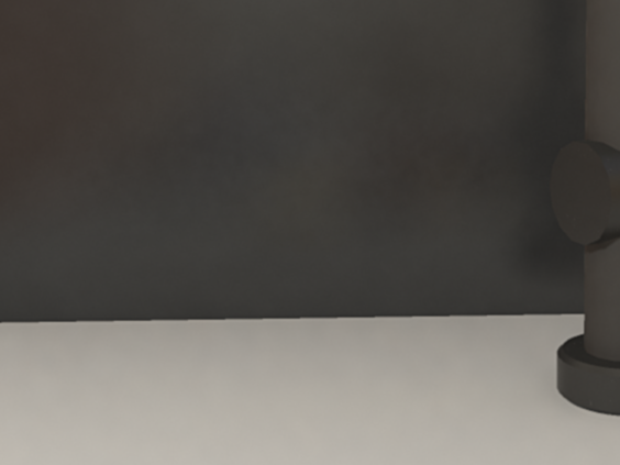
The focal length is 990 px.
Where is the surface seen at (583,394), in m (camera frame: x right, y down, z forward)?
(0.195, 0.115, 0.701)

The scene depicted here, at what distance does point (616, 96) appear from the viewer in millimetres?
663

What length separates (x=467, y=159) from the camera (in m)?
0.911

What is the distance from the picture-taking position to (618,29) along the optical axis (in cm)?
65.3

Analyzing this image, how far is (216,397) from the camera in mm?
772

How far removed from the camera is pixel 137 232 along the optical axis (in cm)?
96.6

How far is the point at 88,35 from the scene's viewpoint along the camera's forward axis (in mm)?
931

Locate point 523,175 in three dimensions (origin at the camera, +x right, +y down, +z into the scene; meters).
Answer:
(0.197, -0.053, 0.907)

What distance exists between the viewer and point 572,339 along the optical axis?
753 mm

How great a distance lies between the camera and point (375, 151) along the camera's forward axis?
0.920 m

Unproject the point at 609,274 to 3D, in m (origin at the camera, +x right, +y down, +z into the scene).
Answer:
(0.211, 0.029, 0.691)

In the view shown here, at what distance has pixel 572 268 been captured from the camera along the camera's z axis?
3.019 ft
